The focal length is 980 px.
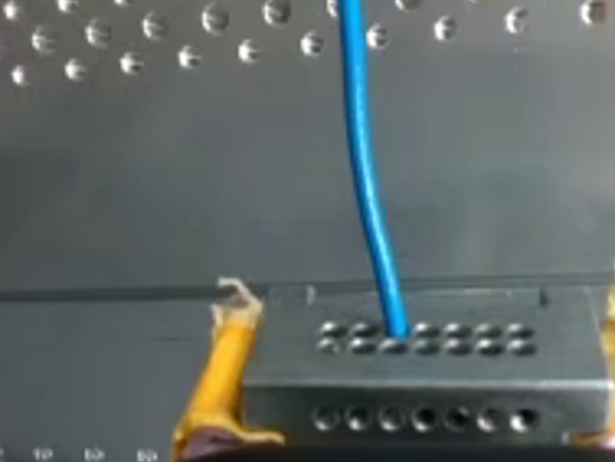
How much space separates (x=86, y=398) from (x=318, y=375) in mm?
233

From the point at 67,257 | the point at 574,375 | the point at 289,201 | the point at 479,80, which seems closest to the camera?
the point at 574,375

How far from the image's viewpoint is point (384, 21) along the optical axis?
27.6cm

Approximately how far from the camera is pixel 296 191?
0.292 meters

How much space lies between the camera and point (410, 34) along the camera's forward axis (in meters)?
0.273

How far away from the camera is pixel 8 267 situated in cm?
33.6

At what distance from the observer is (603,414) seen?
105 millimetres

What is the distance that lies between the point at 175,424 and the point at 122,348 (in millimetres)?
29

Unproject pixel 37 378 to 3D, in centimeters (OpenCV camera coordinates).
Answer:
(-8.9, 4.9, 33.6)

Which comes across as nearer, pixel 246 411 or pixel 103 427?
pixel 246 411

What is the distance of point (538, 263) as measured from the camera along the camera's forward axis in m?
0.264

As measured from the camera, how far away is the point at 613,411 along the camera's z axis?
0.348ft

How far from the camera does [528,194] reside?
0.263 m

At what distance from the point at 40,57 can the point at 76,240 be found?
5.8 cm

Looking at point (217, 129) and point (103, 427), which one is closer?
point (217, 129)

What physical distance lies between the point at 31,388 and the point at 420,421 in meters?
0.252

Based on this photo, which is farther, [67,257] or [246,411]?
[67,257]

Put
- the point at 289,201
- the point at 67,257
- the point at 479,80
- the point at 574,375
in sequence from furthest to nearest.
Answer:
the point at 67,257, the point at 289,201, the point at 479,80, the point at 574,375

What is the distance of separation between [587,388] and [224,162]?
0.207 m

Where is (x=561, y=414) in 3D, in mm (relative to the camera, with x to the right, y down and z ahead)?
(28, 20, 106)

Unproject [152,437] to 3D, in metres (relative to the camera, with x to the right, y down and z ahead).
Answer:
(-0.050, 0.066, 0.320)

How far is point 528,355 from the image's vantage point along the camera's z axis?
0.360ft
